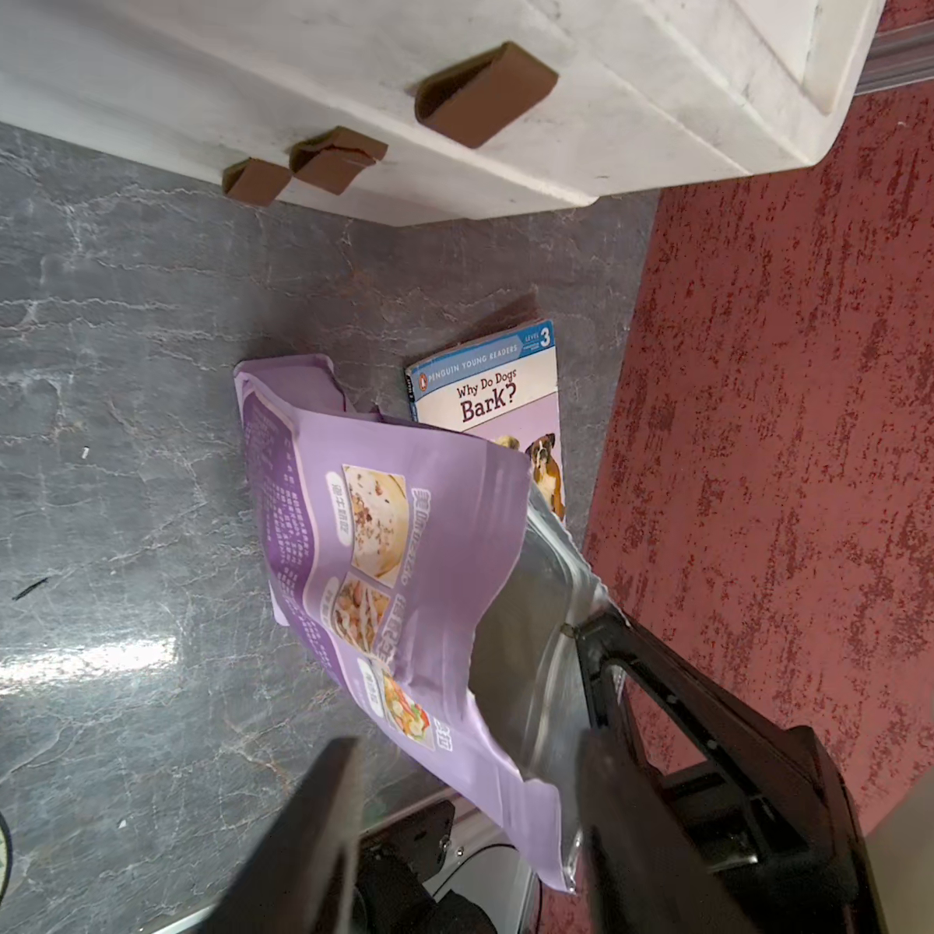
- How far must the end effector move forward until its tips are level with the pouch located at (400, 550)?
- ~9.0 cm
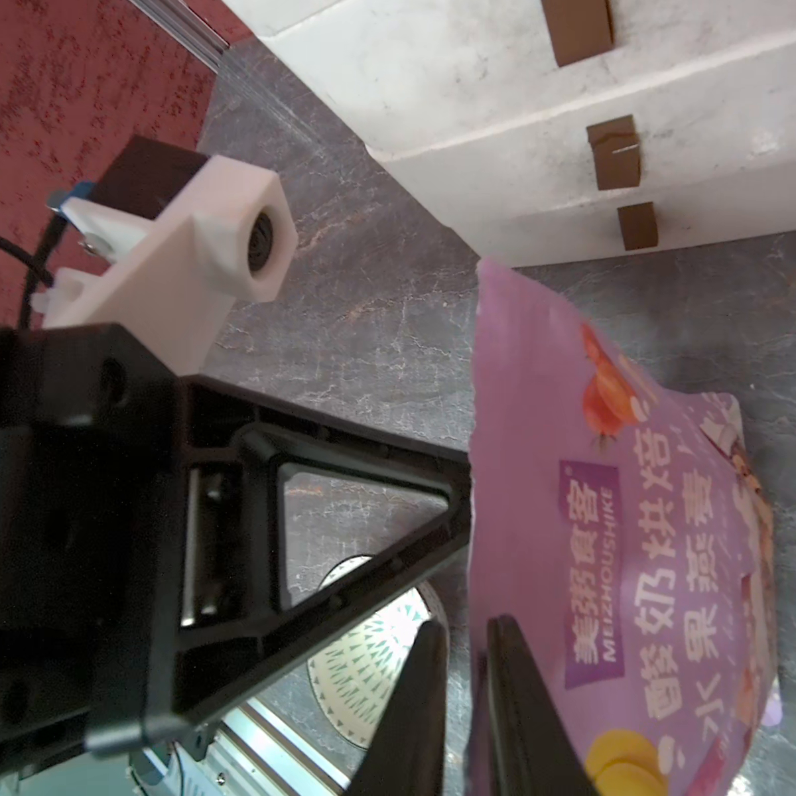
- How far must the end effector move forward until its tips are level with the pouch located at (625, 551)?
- ~3.0 cm
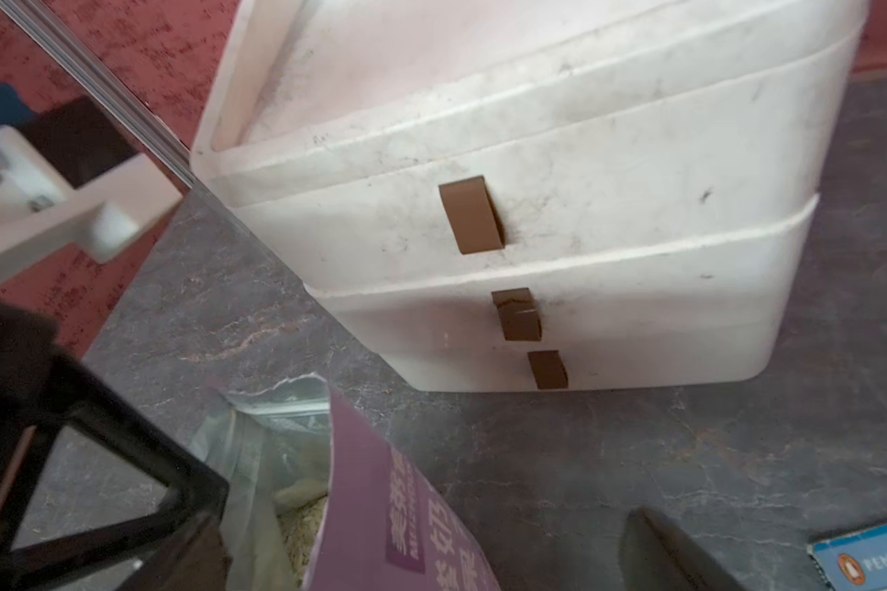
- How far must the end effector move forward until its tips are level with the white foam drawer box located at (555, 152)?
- ~11.5 cm
